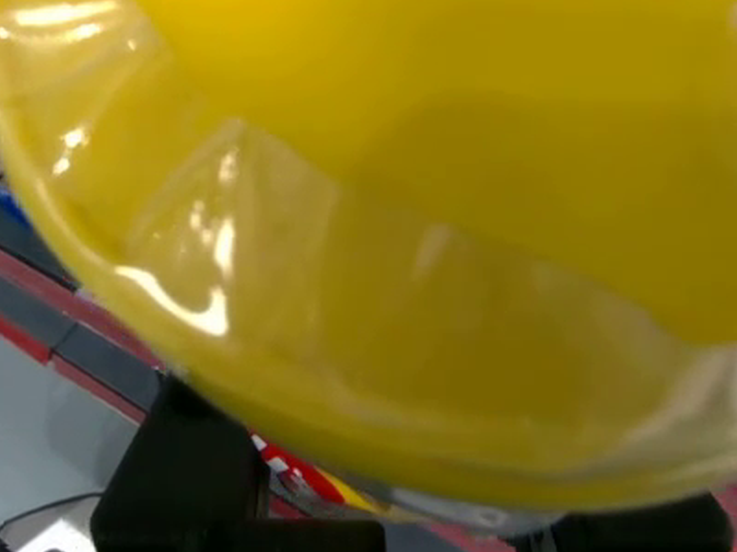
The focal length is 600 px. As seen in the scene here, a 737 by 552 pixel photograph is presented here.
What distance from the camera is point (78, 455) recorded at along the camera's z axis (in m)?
1.105

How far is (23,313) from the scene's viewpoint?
1158 mm

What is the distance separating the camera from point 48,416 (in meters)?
1.130

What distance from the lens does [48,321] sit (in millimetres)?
1149

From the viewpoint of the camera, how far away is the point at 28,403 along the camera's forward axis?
1.141 m

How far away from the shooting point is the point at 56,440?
111.6 cm
